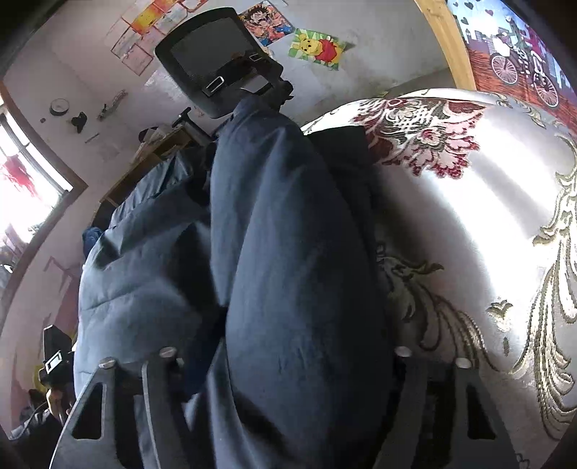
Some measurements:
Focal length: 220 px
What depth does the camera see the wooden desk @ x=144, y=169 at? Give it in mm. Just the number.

998

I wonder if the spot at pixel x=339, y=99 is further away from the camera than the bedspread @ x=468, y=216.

yep

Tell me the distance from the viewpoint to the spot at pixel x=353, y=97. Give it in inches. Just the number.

52.3

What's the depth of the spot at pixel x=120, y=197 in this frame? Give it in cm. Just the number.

80.4

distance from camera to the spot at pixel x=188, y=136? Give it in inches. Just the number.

58.2

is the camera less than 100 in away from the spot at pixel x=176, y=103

yep

